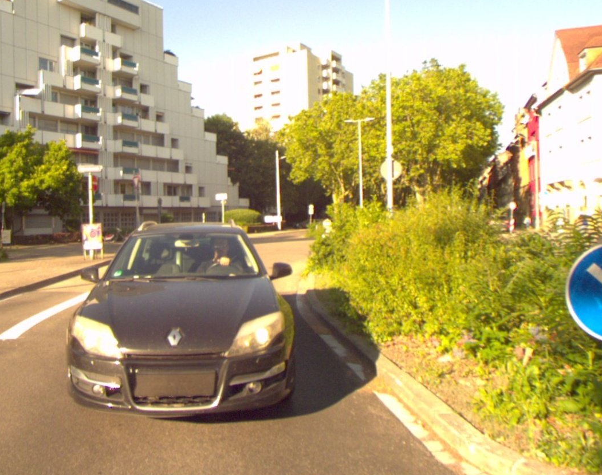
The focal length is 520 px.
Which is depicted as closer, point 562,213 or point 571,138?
point 571,138

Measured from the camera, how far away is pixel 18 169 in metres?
32.1

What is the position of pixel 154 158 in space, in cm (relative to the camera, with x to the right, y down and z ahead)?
(-1685, -885, 5651)

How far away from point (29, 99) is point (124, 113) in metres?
10.3

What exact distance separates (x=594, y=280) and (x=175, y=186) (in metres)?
59.6

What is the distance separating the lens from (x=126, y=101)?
51.6 meters

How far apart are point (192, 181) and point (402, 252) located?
56655mm

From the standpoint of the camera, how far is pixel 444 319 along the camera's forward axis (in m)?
5.67

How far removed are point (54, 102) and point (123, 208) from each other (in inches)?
518

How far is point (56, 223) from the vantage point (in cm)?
4497

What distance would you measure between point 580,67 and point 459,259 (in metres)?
46.1

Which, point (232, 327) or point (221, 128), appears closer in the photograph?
point (232, 327)

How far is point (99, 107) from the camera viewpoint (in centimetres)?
4827

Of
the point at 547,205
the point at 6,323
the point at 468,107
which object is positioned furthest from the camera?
the point at 547,205

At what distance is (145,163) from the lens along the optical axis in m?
55.3

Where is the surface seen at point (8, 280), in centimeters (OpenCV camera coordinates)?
(-785, 116, 1274)

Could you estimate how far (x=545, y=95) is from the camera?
5510 centimetres

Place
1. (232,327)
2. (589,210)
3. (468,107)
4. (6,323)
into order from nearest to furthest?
(232,327) → (6,323) → (589,210) → (468,107)

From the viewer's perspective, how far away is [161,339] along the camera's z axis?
11.5ft

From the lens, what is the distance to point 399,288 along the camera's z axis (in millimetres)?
6054

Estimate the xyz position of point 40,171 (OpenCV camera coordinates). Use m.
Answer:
(-18.30, -4.60, 33.50)

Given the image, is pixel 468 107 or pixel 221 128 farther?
pixel 221 128

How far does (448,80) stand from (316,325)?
41.3 m
